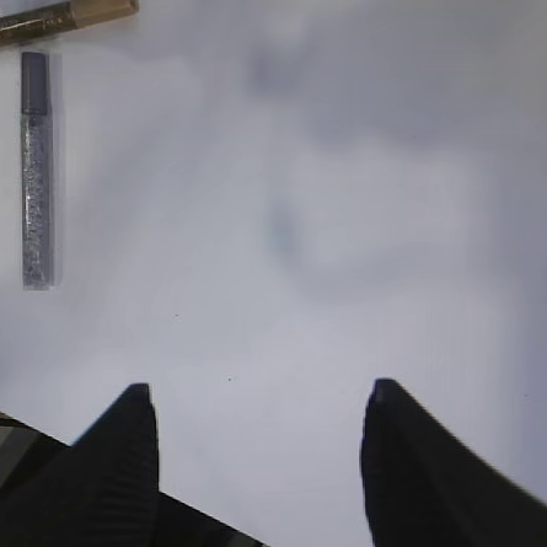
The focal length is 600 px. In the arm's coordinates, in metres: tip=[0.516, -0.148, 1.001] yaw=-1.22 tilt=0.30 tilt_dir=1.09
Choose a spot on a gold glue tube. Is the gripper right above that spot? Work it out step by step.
Gold glue tube: at (26, 23)
Going straight down, the gripper lands at: (327, 240)
Error right in the picture ≈ -0.164 m
Error up in the picture ≈ 0.113 m
Picture right, in the arm's axes = (cos(yaw), sin(yaw)) = (cos(-1.22), sin(-1.22)) = (0.344, -0.939)
Picture up, in the arm's axes = (-sin(yaw), cos(yaw)) = (0.939, 0.344)
Move = error right × picture right + error up × picture up = -0.164 × (0.344, -0.939) + 0.113 × (0.939, 0.344) = (0.050, 0.193) m
New position = tip + move = (0.516, -0.148) + (0.050, 0.193) = (0.566, 0.045) m
Length of the move = √(0.050² + 0.193²) = 0.199 m
Lined up (within 0.02 m)? 0.199 ≥ 0.02, so no
